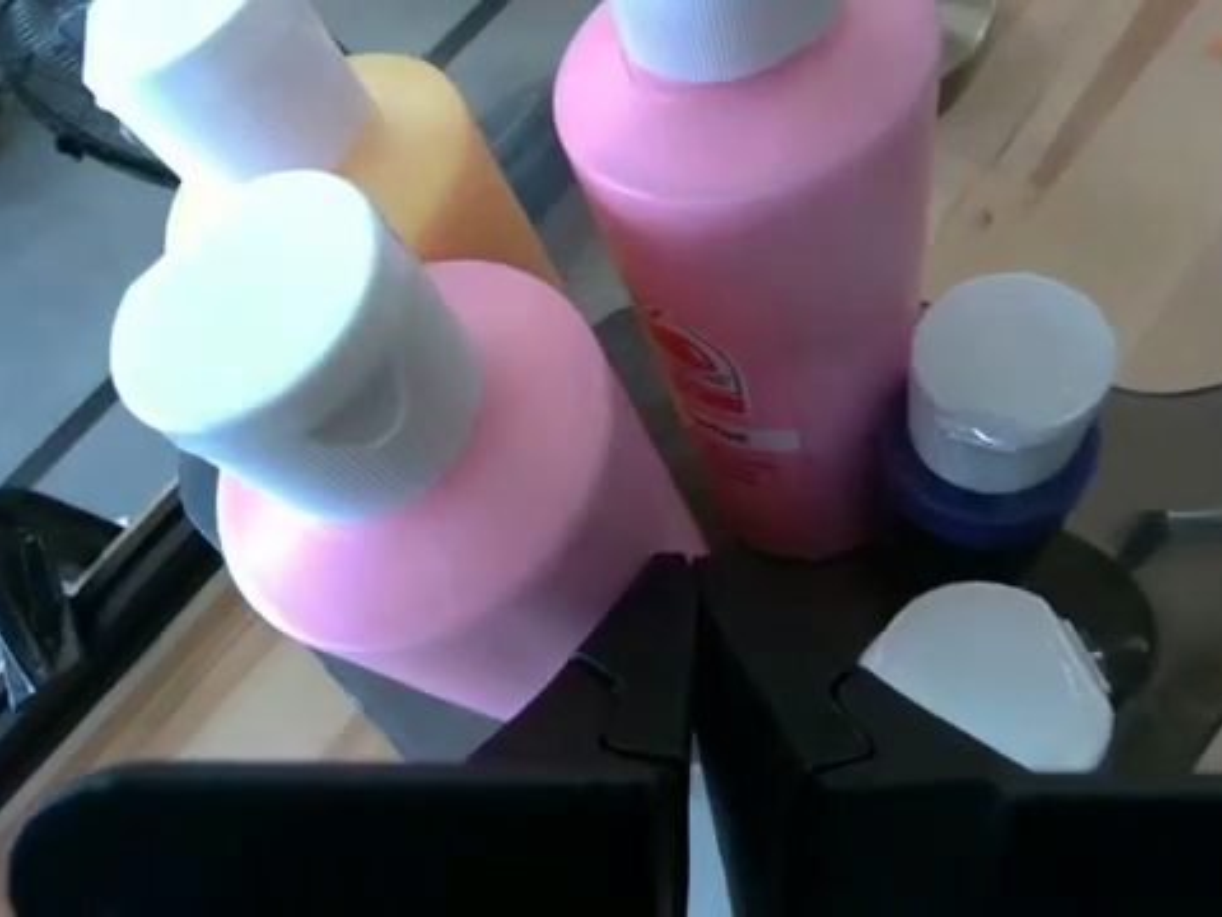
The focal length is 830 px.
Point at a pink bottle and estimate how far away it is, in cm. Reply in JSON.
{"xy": [451, 508], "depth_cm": 8.2}
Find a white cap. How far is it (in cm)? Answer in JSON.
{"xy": [294, 360], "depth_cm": 6.4}
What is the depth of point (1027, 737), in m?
0.09
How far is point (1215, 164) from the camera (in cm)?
22.9
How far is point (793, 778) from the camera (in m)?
0.06
